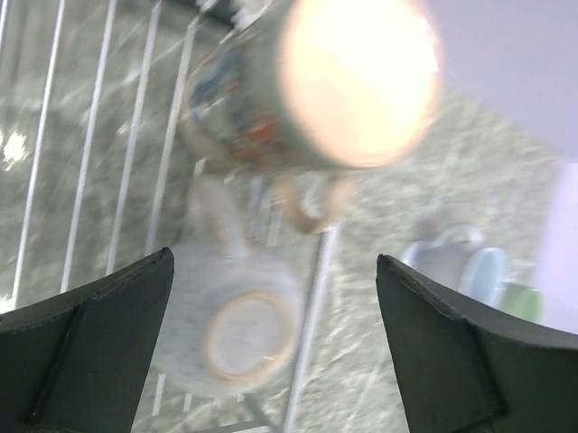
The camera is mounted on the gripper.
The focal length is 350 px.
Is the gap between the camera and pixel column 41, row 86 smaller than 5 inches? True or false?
false
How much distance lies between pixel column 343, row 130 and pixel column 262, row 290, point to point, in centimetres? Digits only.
9.7
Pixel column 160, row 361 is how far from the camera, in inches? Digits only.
7.2
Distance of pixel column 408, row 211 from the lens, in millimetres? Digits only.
450
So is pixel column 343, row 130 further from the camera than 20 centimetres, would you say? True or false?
false
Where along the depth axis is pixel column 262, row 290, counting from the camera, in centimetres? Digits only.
18.7
